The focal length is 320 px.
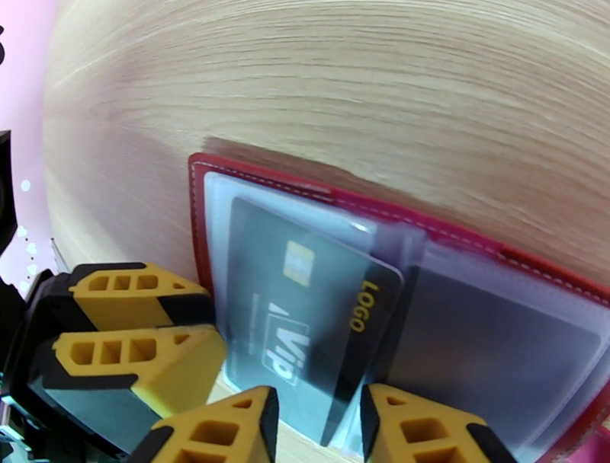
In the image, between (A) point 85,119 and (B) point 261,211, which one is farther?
(A) point 85,119

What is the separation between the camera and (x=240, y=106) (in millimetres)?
94

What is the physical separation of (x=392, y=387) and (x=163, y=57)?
0.153m

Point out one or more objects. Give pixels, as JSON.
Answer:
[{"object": "clear pocket", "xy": [228, 228]}]

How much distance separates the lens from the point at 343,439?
102 millimetres

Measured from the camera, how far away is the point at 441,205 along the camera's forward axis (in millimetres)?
70

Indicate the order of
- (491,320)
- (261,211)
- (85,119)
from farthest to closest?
(85,119) → (261,211) → (491,320)

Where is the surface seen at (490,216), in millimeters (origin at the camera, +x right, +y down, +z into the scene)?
(39, -5, 64)

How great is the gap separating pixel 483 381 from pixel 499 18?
8.7 centimetres

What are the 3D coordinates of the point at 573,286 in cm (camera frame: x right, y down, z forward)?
(5.7, 1.1, 5.3)

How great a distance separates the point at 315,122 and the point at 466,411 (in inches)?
3.54

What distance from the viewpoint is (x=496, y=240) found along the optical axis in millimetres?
65

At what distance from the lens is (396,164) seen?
0.240 ft

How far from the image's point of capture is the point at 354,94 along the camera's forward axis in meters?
0.073

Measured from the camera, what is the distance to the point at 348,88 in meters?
0.073

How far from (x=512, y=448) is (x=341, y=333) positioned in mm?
68

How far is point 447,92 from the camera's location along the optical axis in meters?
0.061

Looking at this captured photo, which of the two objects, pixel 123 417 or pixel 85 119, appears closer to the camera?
pixel 123 417
